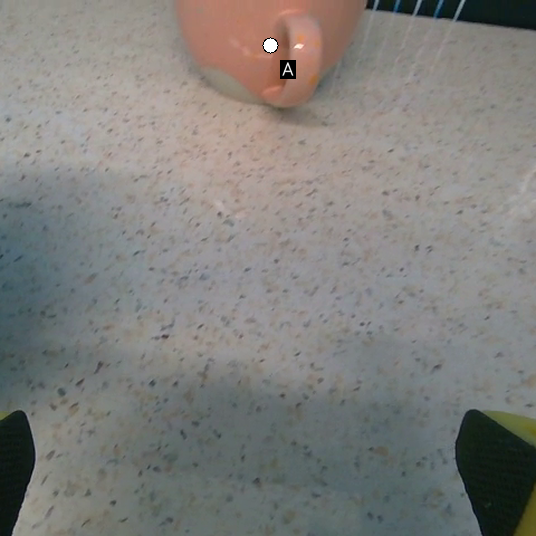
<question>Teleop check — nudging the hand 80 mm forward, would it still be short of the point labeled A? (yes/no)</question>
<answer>yes</answer>
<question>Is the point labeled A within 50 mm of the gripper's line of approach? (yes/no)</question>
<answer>no</answer>
